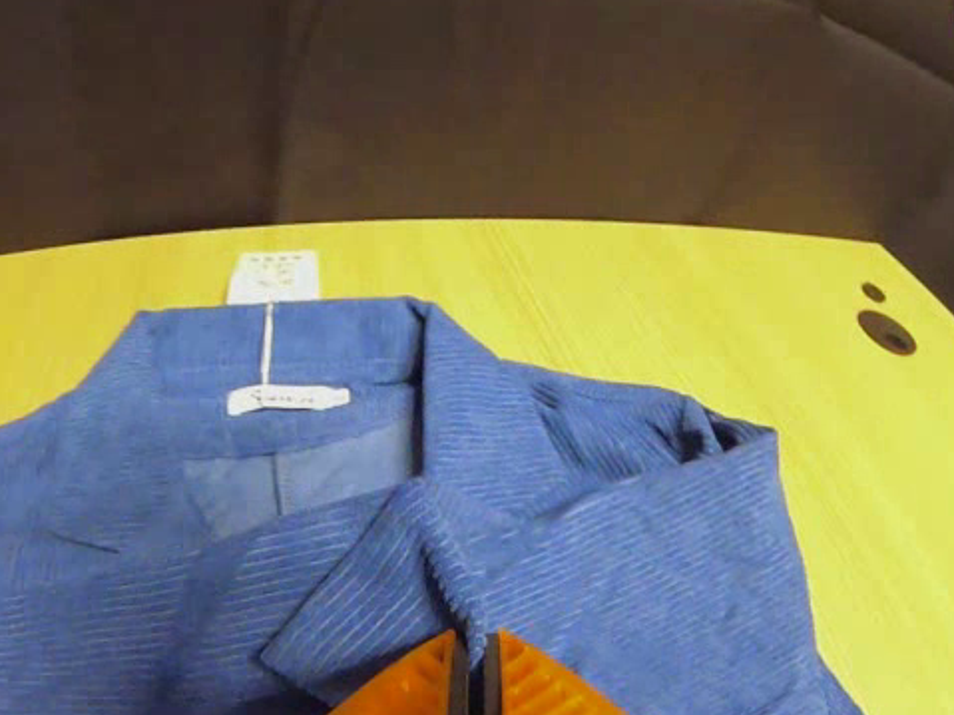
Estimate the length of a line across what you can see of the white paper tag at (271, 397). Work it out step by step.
Actual size ≈ 5.4 cm
Endpoints: (225, 401), (348, 393)
Size in the image = √((348 - 225)² + (401 - 393)²) = 123 px
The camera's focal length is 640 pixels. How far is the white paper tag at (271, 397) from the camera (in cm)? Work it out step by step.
Depth = focal length × actual size / size in the image = 640 × 5.4 / 123 = 28.1 cm
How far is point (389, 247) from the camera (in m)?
0.373
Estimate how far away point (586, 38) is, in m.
0.295
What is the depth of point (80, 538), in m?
0.203
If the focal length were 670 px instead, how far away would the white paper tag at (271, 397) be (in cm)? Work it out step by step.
Depth = focal length × actual size / size in the image = 670 × 5.4 / 123 = 29.4 cm
